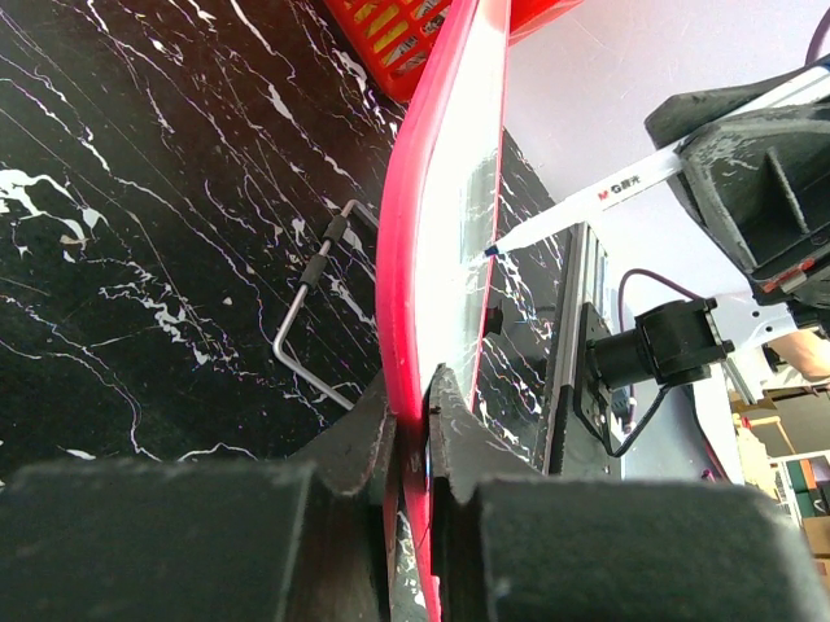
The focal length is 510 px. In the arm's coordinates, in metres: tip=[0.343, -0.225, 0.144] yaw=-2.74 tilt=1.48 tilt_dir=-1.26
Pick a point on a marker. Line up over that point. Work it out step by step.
Marker: pixel (808, 87)
Where the gripper would land: (410, 381)
Offset right in the picture ~ 0.063 m
Offset up in the picture ~ 0.089 m
Picture right, in the arm's axes = (cos(yaw), sin(yaw)) = (cos(-2.74), sin(-2.74)) = (-0.920, -0.391)
Picture up, in the arm's axes = (-sin(yaw), cos(yaw)) = (0.391, -0.920)
Move = offset right * picture right + offset up * picture up = 0.063 * (-0.920, -0.391) + 0.089 * (0.391, -0.920) = (-0.023, -0.107) m
Goal = tip + move = (0.343, -0.225) + (-0.023, -0.107) = (0.320, -0.332) m
Distance to move = sqrt((-0.023)**2 + (-0.107)**2) = 0.109 m
Lined up before the move (within 0.02 m)? 0.109 >= 0.02, so no
